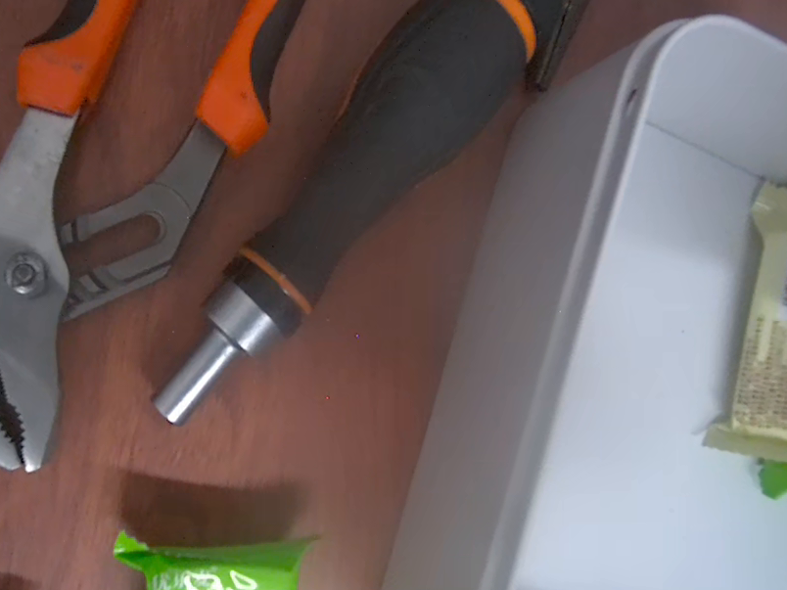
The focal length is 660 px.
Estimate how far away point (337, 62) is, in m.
0.20
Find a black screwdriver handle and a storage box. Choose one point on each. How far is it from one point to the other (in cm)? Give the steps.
Black screwdriver handle: pixel (445, 67), depth ~ 16.8 cm
Storage box: pixel (602, 556), depth ~ 21.2 cm
Gap in the image plane ~ 14.6 cm
Depth gap = 21.2 - 16.8 = 4.4 cm
Distance = sqrt(gap in the image plane**2 + depth gap**2) = sqrt(14.6**2 + 4.4**2) = 15.2 cm
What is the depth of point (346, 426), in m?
0.20
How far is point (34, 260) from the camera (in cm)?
16.1
